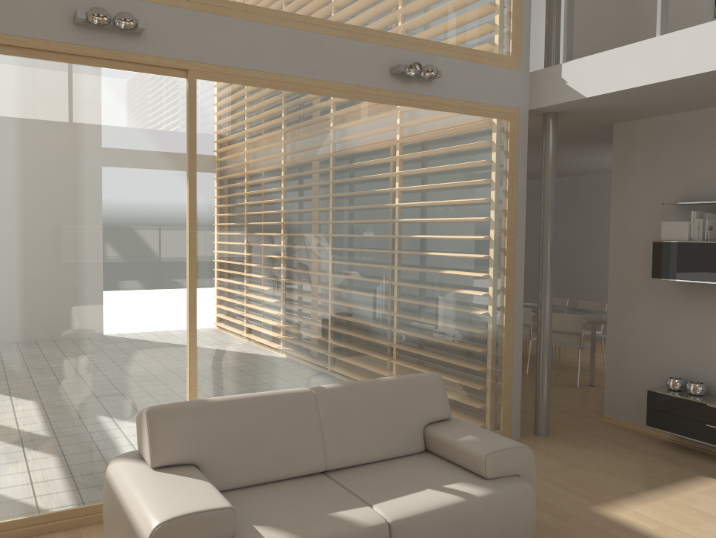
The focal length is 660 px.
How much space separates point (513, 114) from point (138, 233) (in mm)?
3064

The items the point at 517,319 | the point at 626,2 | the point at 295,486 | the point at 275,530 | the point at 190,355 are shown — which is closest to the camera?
the point at 275,530

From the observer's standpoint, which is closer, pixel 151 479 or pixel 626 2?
pixel 151 479

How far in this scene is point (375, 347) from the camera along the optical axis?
469 cm

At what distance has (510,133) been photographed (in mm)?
5233

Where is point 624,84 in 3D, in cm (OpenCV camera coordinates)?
(184, -127, 454)

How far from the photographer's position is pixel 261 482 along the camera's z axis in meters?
3.26

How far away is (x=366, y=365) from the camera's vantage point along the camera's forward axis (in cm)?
466

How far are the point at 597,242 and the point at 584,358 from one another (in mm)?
2419

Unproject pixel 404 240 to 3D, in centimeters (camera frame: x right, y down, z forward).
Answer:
(34, -21, 477)

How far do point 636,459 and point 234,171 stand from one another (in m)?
3.65

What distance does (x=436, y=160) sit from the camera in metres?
4.88

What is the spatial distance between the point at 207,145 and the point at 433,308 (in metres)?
2.04

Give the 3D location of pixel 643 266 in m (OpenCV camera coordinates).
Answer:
(2.47, -0.02, 5.68)

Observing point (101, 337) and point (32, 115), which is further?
point (101, 337)

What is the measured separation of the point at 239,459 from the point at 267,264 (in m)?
1.40

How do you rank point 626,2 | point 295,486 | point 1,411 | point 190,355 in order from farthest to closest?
point 626,2 > point 190,355 > point 1,411 > point 295,486

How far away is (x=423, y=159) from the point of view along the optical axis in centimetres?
482

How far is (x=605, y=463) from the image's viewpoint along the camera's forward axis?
4898 millimetres

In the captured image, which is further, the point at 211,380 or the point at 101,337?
the point at 211,380

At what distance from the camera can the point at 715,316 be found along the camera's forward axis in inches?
202

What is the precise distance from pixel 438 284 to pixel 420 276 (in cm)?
18

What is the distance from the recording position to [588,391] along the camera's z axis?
23.5 ft
